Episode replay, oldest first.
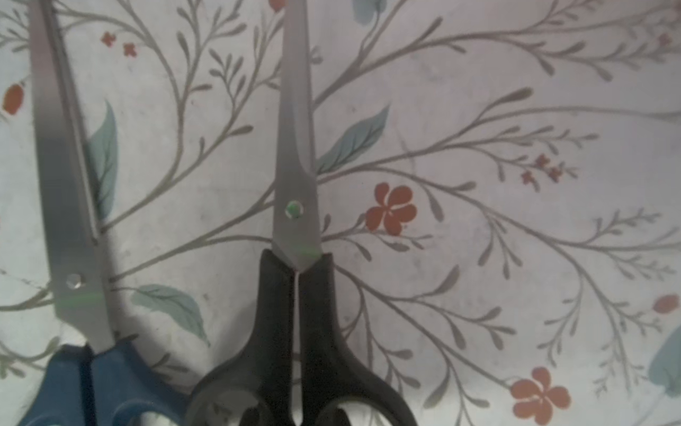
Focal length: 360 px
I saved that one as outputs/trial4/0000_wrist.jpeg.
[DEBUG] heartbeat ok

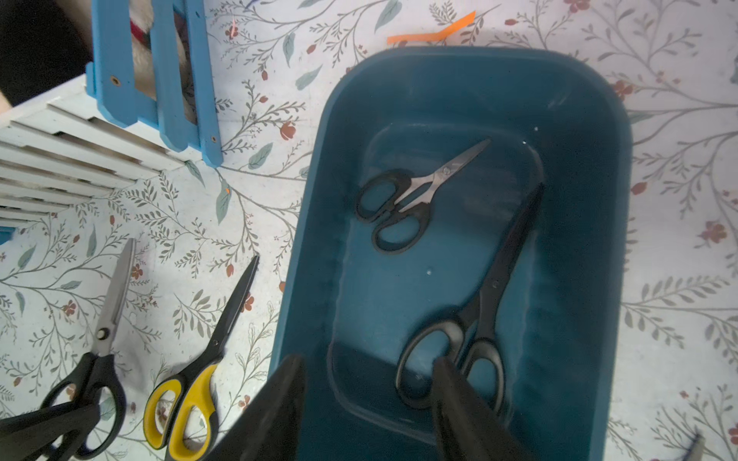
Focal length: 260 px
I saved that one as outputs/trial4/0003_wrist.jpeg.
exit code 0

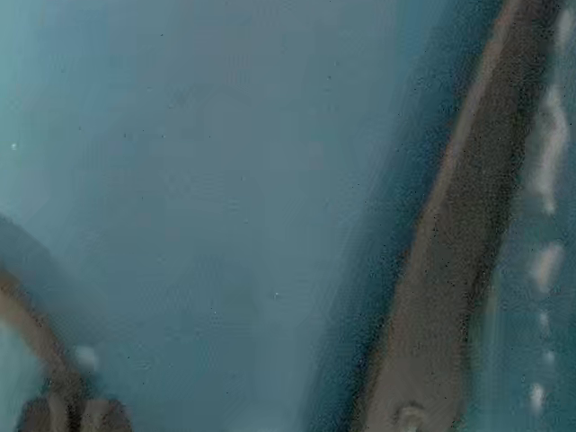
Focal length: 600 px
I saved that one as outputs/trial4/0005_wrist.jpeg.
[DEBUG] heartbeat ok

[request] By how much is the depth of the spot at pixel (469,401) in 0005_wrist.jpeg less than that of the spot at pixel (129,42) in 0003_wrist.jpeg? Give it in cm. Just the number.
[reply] 6.4
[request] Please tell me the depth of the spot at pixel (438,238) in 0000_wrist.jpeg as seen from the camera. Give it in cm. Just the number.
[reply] 11.7
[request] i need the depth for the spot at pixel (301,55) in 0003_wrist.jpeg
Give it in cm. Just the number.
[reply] 25.7
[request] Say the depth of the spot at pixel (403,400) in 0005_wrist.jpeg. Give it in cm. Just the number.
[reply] 11.1
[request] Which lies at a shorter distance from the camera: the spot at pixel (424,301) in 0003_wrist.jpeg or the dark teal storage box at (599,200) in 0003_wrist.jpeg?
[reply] dark teal storage box at (599,200) in 0003_wrist.jpeg
